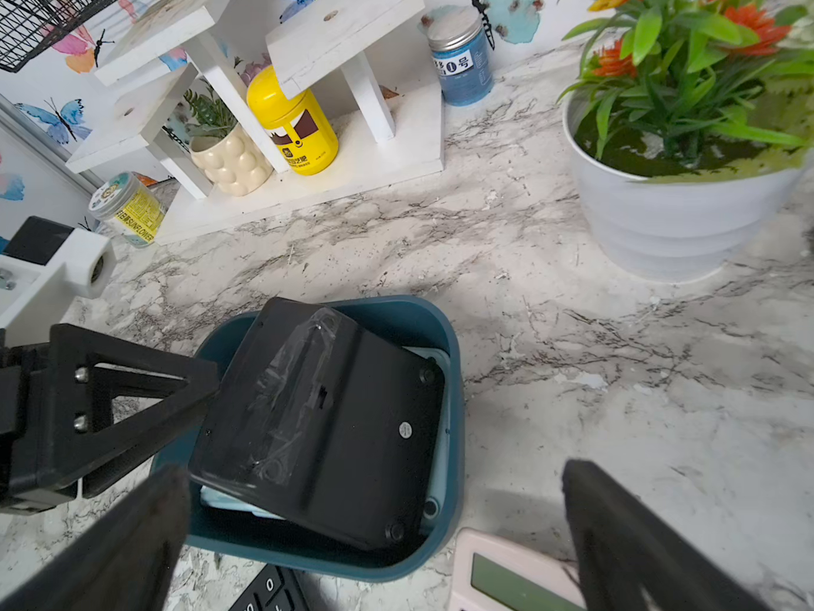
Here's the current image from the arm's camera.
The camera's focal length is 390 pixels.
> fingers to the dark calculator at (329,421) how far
The gap is 6 in.
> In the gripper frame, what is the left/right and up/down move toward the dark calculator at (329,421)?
It's 1 in to the left and 4 in down in the gripper's frame.
